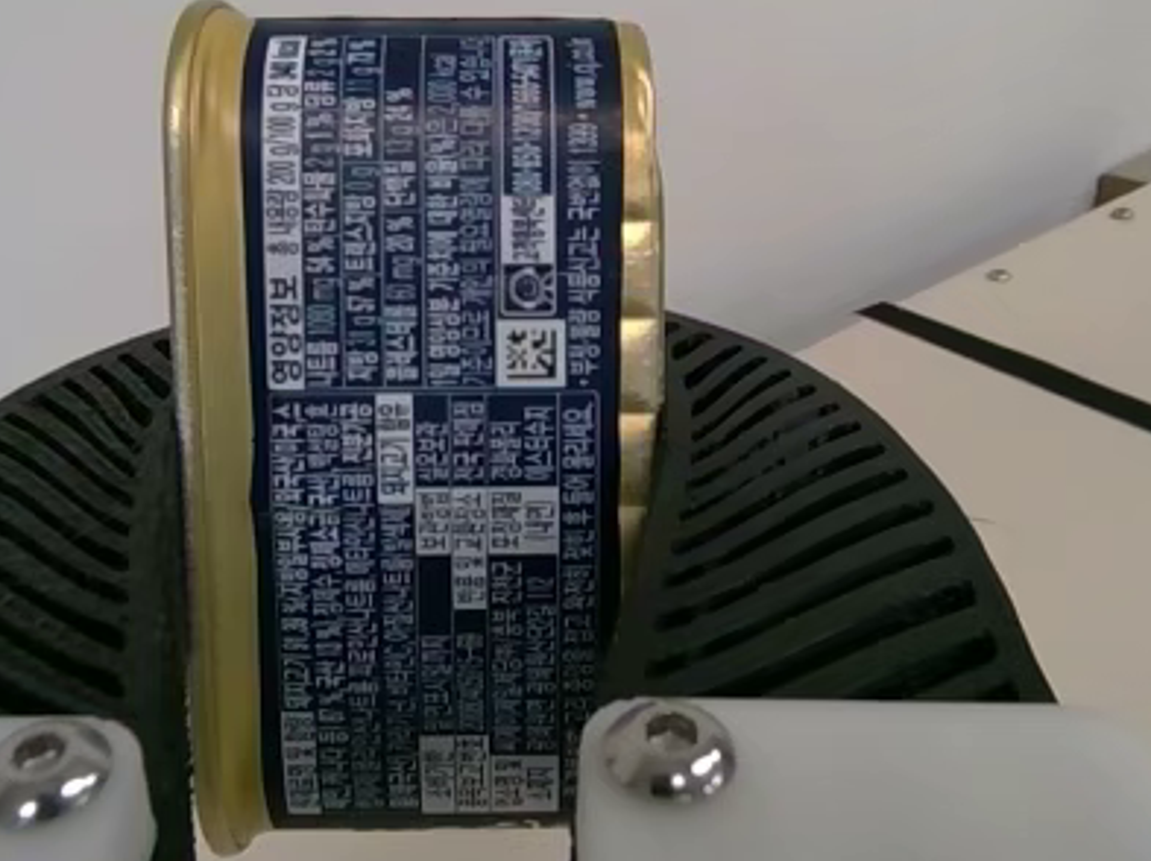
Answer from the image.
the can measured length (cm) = 8
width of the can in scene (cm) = 4
